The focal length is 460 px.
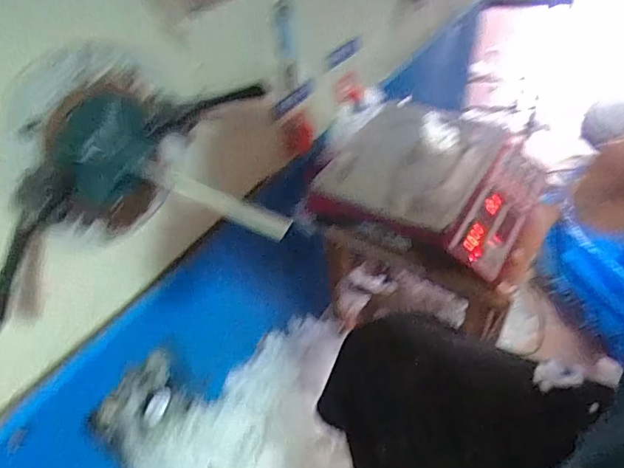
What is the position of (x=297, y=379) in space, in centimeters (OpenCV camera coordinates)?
(-2.5, 26.0, 82.1)

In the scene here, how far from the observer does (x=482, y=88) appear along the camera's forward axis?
2065 mm

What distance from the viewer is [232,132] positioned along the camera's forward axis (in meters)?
0.596

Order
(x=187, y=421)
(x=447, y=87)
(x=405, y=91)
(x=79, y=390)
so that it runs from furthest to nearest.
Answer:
(x=447, y=87)
(x=405, y=91)
(x=187, y=421)
(x=79, y=390)

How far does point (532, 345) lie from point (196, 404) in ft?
2.642

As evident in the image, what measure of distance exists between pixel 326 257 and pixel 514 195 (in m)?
0.339

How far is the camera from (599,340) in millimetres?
985

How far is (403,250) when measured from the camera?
28.29 inches

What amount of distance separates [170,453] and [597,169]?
735 mm

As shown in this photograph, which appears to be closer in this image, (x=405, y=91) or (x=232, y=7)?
(x=232, y=7)

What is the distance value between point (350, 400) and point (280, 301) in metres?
0.235

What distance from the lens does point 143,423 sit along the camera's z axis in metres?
0.683

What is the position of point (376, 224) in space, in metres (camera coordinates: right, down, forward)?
(0.101, -0.016, 0.723)

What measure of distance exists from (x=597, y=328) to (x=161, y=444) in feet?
2.963

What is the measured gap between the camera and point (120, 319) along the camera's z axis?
57.5 centimetres

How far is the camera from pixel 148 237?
548mm

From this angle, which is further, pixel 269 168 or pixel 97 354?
pixel 269 168

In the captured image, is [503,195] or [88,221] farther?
[503,195]

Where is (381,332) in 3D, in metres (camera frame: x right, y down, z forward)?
(0.110, 0.156, 0.730)

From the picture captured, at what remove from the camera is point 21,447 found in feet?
1.678

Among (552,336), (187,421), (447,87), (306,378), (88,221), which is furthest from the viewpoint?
(447,87)

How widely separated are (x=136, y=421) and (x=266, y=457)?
202 mm

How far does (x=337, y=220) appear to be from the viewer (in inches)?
30.46
